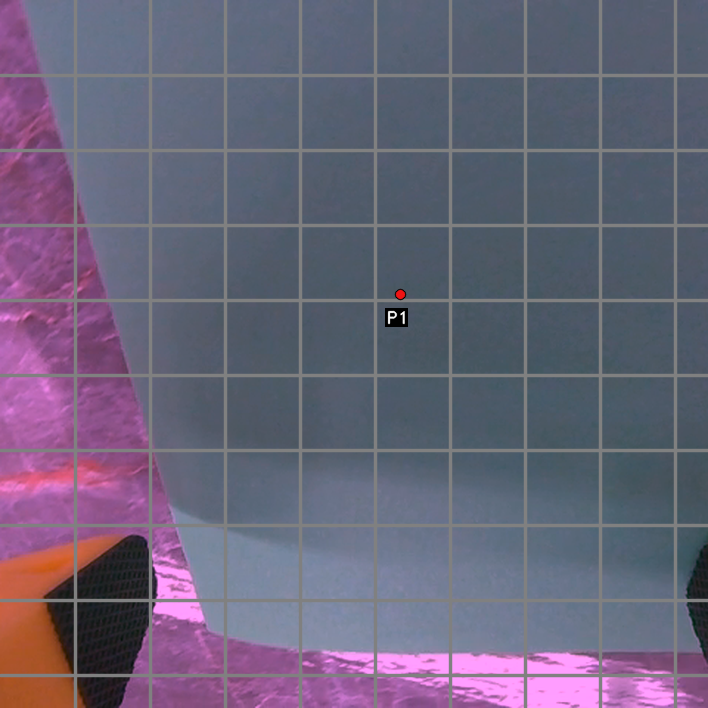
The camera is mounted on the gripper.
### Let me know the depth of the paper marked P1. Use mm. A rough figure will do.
about 87 millimetres

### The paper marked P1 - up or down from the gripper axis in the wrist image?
up

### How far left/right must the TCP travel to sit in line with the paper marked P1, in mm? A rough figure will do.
3 millimetres to the left

